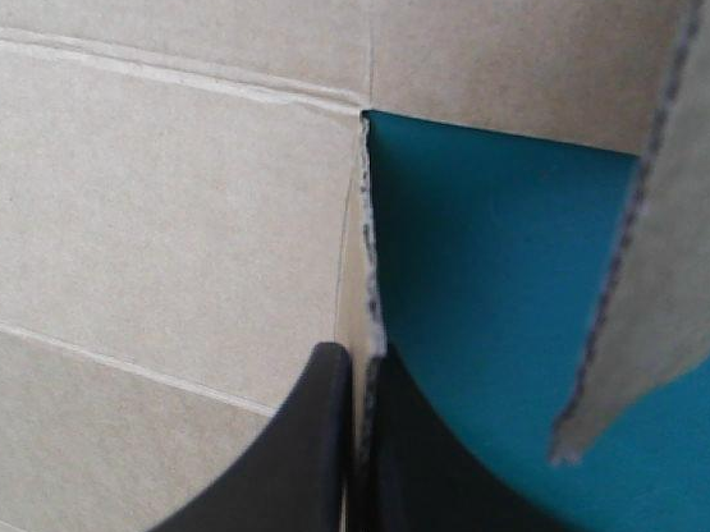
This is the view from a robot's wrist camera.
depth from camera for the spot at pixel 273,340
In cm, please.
20.0 centimeters.

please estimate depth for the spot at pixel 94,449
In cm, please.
27.1 centimeters.

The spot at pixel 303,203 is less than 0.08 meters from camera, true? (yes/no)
No.

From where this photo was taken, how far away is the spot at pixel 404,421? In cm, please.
9.1 centimeters.

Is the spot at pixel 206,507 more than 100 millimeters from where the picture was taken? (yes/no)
No.

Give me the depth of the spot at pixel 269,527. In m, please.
0.066 meters.

